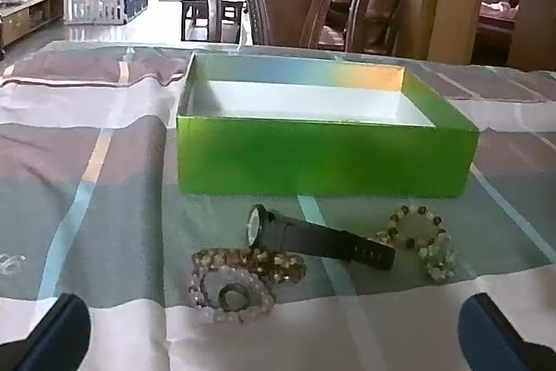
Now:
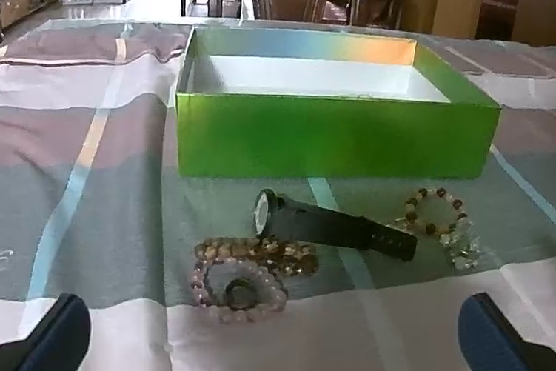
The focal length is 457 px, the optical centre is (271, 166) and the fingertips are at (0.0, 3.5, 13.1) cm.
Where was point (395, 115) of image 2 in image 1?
[382, 138]
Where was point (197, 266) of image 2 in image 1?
[194, 272]
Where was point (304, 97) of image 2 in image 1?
[297, 121]
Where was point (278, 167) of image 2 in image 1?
[271, 185]
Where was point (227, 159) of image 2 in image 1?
[223, 177]
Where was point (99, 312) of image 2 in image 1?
[104, 311]
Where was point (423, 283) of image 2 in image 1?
[401, 291]
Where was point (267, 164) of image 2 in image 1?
[260, 182]
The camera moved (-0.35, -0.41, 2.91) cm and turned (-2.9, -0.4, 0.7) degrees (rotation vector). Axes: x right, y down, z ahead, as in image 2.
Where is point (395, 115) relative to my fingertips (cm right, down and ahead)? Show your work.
Same point in image 1: (382, 138)
Lens distortion: too large to triangulate
Depth ≈ 35.0 cm
Right of the camera ≈ 9.8 cm
Down from the camera ≈ -4.0 cm
Offset = (right, down, depth) - fingertips = (9.8, -4.0, 35.0) - (0.0, 3.5, 13.1) = (9.8, -7.5, 21.9) cm
Would the fingertips close on that exact spot? no
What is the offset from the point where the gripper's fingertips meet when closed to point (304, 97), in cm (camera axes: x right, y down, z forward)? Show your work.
Same point in image 1: (297, 121)
Lens distortion: small
Without the rotation = (297, 121) rotated by (2.9, 0.4, -0.7) degrees = (300, 97)
Disparity in x = 300 - 304 = -4 px, too small to triangulate
Depth ≈ 33.4 cm
Right of the camera = (x - centre x) · depth / focal length = (304 - 271) · 33.4 / 457 = 2.4 cm
Down from the camera = (y - centre y) · depth / focal length = (97 - 166) · 33.4 / 457 = -5.0 cm
Offset = (right, down, depth) - fingertips = (2.4, -5.0, 33.4) - (0.0, 3.5, 13.1) = (2.4, -8.5, 20.3) cm
Would the fingertips close on that exact spot? no
